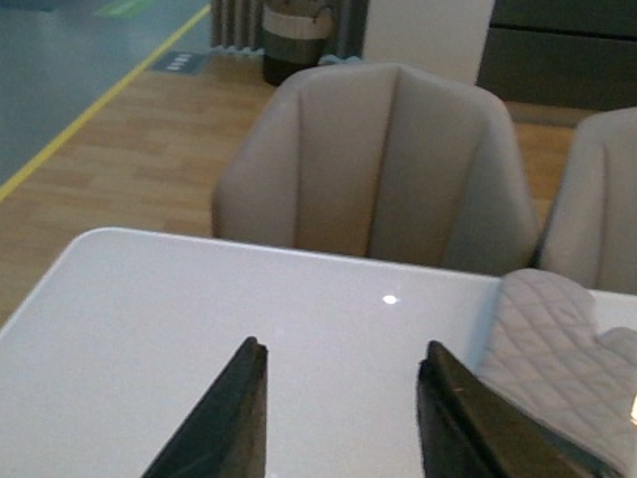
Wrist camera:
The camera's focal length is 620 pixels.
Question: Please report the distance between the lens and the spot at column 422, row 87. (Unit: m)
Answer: Roughly 0.871 m.

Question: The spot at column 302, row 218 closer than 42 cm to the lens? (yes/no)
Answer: No.

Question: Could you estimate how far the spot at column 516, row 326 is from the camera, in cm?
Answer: Roughly 65.9 cm.

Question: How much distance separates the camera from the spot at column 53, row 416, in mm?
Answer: Roughly 543 mm.

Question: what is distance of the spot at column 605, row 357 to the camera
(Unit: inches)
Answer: Roughly 24.6 in.

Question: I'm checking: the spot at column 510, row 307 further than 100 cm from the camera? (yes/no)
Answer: No.

